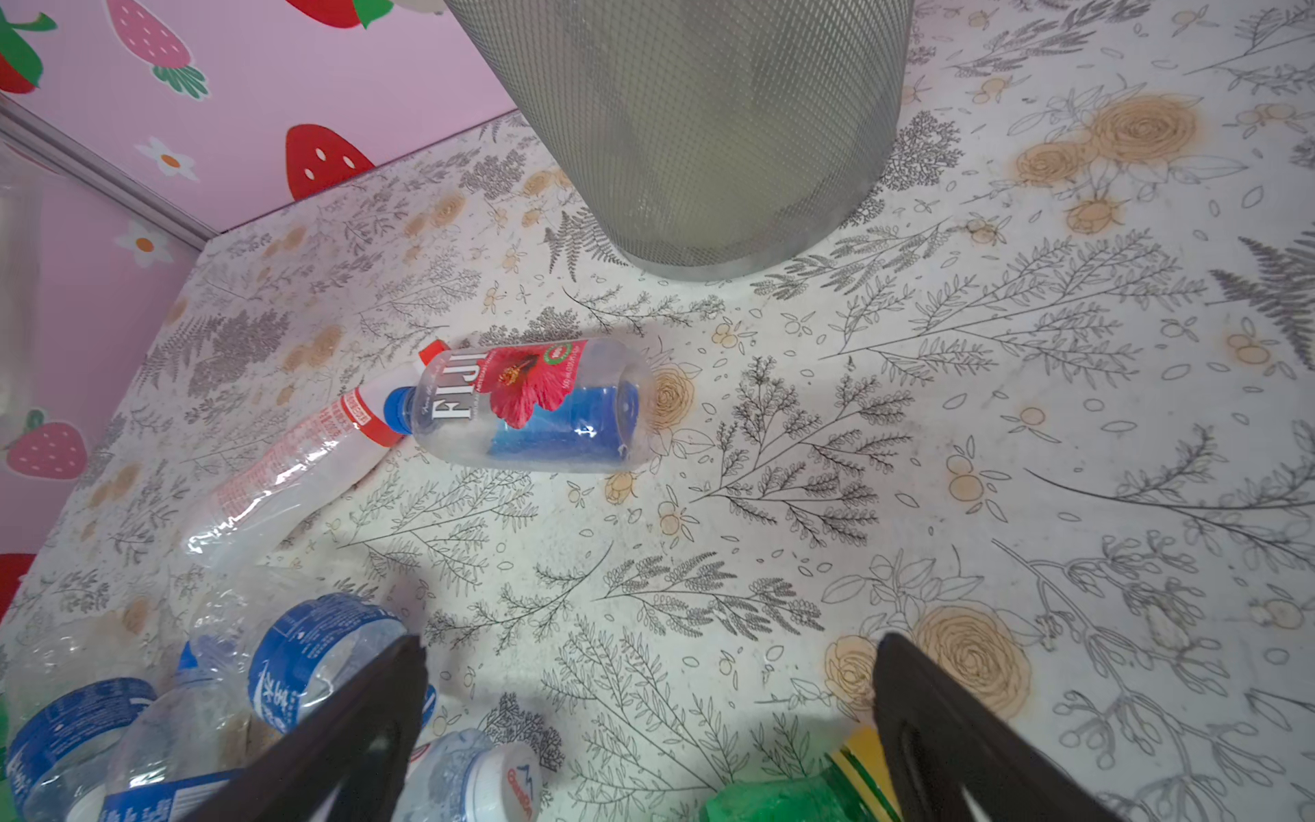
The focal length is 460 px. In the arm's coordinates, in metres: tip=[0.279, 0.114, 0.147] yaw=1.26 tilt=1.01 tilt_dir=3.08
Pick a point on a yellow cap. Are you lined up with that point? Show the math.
Yellow cap: pixel (860, 757)
Where the gripper would land, going straight down: (763, 673)
Gap right in the picture ≈ 0.035 m
Gap up in the picture ≈ -0.025 m
Picture right, in the arm's axes = (cos(yaw), sin(yaw)) = (cos(1.26), sin(1.26)) = (0.306, 0.952)
Picture up, in the arm's axes = (-sin(yaw), cos(yaw)) = (-0.952, 0.306)
Move = gap right × picture right + gap up × picture up = 0.035 × (0.306, 0.952) + (-0.025) × (-0.952, 0.306) = (0.035, 0.026) m
Goal = tip + move = (0.279, 0.114) + (0.035, 0.026) = (0.314, 0.140) m
Length of the move = √(0.035² + 0.026²) = 0.044 m
Lined up (within 0.02 m)? 0.044 ≥ 0.02, so no
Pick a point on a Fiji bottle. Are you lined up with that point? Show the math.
Fiji bottle: pixel (545, 406)
Where the gripper would land, going straight down: (763, 673)
Gap right in the picture ≈ -0.084 m
Gap up in the picture ≈ 0.107 m
Picture right, in the arm's axes = (cos(yaw), sin(yaw)) = (cos(1.26), sin(1.26)) = (0.306, 0.952)
Picture up, in the arm's axes = (-sin(yaw), cos(yaw)) = (-0.952, 0.306)
Move = gap right × picture right + gap up × picture up = -0.084 × (0.306, 0.952) + 0.107 × (-0.952, 0.306) = (-0.128, -0.047) m
Goal = tip + move = (0.279, 0.114) + (-0.128, -0.047) = (0.151, 0.067) m
Length of the move = √((-0.128)² + (-0.047)²) = 0.136 m
Lined up (within 0.02 m)? 0.136 ≥ 0.02, so no
